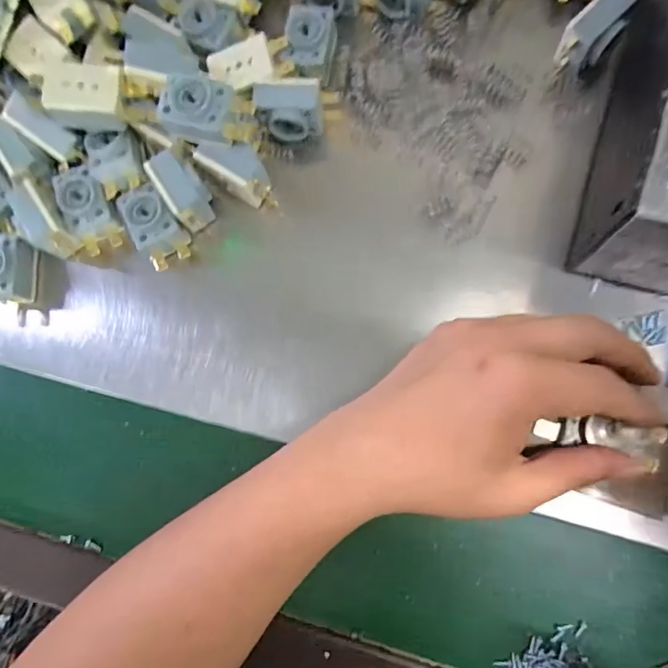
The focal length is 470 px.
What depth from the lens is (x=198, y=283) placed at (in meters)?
0.291

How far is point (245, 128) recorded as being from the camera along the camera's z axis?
285 mm

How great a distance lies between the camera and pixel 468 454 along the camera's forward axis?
0.188 metres

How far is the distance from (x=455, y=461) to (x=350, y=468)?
0.146 feet

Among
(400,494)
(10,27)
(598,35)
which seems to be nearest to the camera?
(400,494)

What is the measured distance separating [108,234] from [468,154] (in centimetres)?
21.6

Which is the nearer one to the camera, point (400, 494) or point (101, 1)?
point (400, 494)

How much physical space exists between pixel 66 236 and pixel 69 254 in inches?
0.46

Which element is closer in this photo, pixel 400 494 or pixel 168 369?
pixel 400 494

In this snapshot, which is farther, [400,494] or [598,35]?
[598,35]

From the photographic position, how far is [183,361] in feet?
0.941

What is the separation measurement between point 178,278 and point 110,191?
61 mm

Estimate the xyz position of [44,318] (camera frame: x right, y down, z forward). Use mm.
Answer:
(-178, -8, 309)

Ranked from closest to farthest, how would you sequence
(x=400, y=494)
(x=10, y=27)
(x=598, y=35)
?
(x=400, y=494) < (x=598, y=35) < (x=10, y=27)

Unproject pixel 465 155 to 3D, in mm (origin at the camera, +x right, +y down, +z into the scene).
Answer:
(77, -102, 280)

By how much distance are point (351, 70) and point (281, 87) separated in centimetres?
4.6

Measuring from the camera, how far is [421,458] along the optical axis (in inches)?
7.55

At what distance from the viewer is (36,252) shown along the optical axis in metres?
0.305

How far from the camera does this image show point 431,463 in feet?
0.627

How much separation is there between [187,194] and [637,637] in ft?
1.150

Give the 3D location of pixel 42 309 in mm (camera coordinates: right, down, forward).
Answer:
(-179, -13, 308)

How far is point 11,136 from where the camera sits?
30.0 centimetres

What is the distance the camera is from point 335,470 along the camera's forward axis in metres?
0.203
